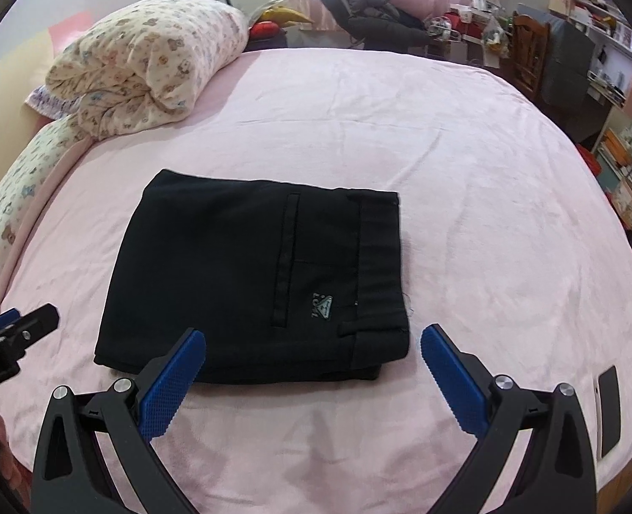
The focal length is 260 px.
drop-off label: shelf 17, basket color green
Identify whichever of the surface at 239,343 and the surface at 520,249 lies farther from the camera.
The surface at 520,249
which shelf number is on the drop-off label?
shelf 17
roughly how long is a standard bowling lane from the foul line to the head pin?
it's about 60 feet, or a little over 18 meters.
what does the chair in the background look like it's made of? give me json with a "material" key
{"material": "wood"}
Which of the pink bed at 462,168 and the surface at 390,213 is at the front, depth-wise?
The surface at 390,213
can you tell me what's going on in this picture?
a gripper with two open fingers is positioned over a bed, near a piece of dark clothing folded on the sheet.
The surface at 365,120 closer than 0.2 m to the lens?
No
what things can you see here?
there's a folded black garment, a pink sheet, a floral quilt, a phone-like object, a wooden chair and some background clutter.
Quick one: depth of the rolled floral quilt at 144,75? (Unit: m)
0.395 m
